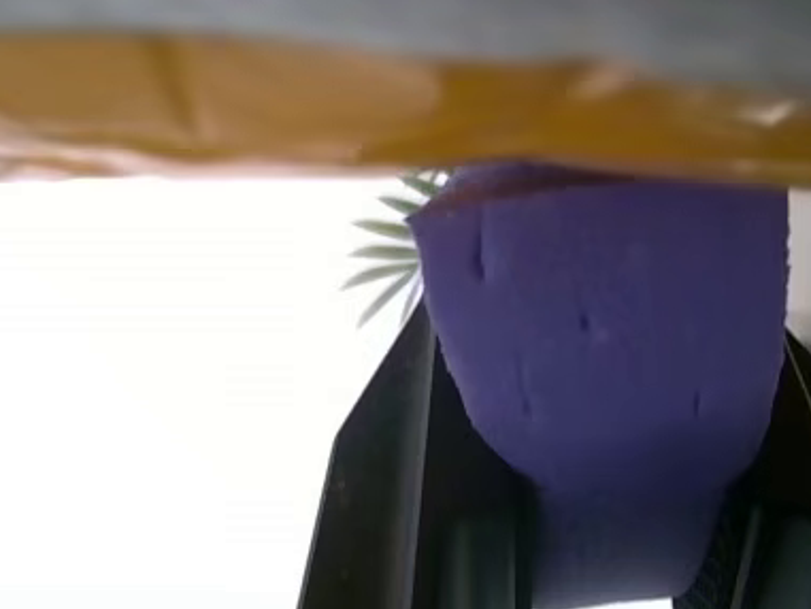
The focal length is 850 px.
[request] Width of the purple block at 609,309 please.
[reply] approx. 2.3 centimetres
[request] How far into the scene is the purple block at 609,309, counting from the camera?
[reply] approx. 5.9 centimetres
